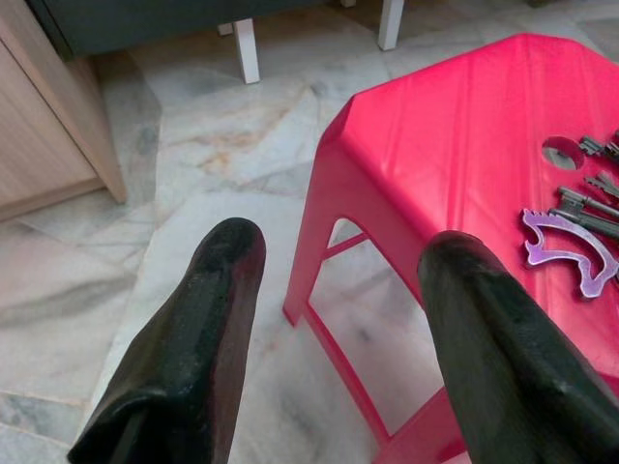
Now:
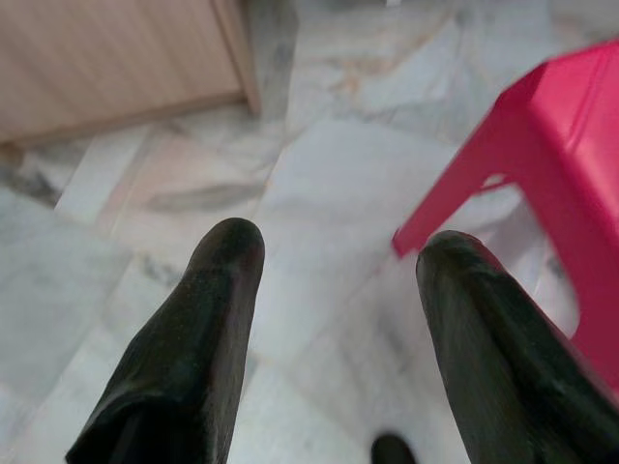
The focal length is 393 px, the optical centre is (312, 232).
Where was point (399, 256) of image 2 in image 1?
[292, 325]
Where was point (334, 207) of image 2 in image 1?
hidden
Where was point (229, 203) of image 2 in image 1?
[95, 302]
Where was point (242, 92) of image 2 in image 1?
[99, 180]
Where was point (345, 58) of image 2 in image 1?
[212, 135]
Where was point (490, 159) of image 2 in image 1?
[329, 201]
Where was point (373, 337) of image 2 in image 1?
[278, 424]
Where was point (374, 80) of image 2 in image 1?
[243, 152]
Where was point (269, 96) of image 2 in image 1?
[134, 180]
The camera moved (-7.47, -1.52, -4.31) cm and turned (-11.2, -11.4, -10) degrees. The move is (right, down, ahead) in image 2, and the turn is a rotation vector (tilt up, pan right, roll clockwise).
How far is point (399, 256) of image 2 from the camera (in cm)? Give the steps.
In image 1: (292, 325)
Lens distortion: small
Without the rotation = (292, 325) rotated by (11.2, 11.4, 10) degrees = (361, 249)
Shift in x = 361 - 399 = -38 px
Pixels from centre = 361 - 312 = 49 px
Depth = (focal length · move right - pixels from centre · move ahead) / shift = (393 · (-7.47) - 49 · (-4.31)) / (-38) = (-2935.71 - (-211.19)) / (-38) = -2724.52 / (-38) = 71.7 cm
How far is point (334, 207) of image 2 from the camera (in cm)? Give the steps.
In image 1: hidden, so can't triangulate
Depth by eye ≈ 78.5 cm
